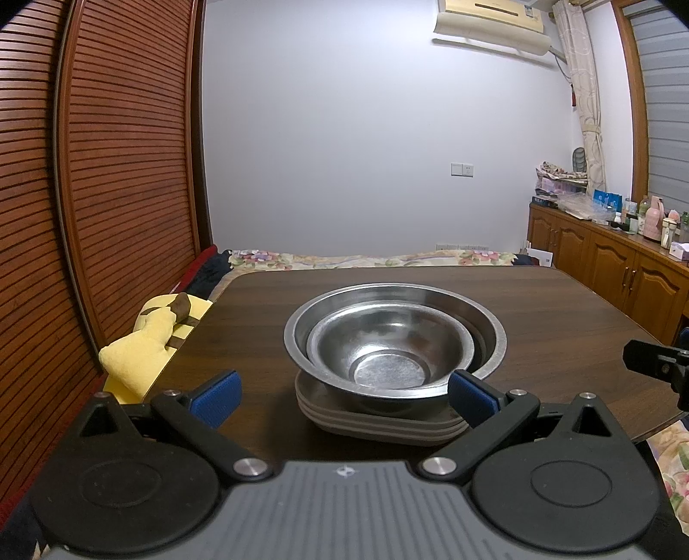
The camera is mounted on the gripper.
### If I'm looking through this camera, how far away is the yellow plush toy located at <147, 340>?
467 mm

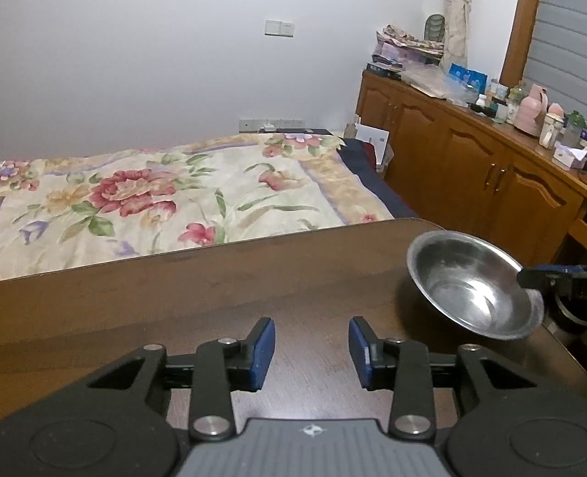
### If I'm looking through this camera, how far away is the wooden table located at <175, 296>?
256 mm

